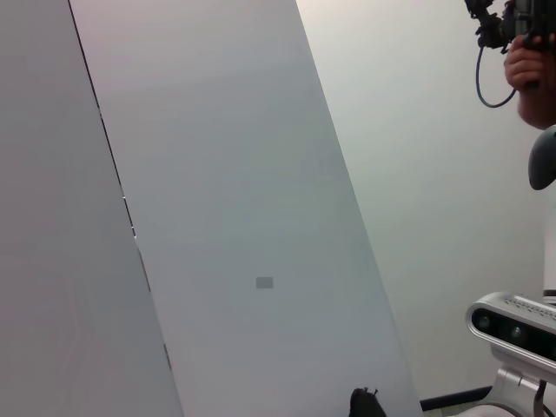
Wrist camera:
Operator: What's the range from the camera to the point at x=220, y=339 (m)?
Robot: Close to 0.91 meters.
Operator: Find the depth of the point at x=94, y=59. [m]
Robot: I'd estimate 0.94 meters.
Operator: Depth of the point at x=341, y=86 from the viewer (m)?
Robot: I'd estimate 2.20 meters.
Operator: Kindly provide the distance between the point at x=415, y=283 and the point at x=221, y=135. [m]
Robot: approx 1.49 meters
Operator: I'm wondering how far the point at x=365, y=78 is from the point at x=493, y=286. [m]
Robot: Roughly 0.99 meters.
Operator: Distance of the point at x=365, y=78 from the lens (m)?
Robot: Maybe 2.18 meters.
Operator: Quick sanity check: the point at x=221, y=135 more than 0.7 meters out from the camera? Yes or no?
Robot: yes
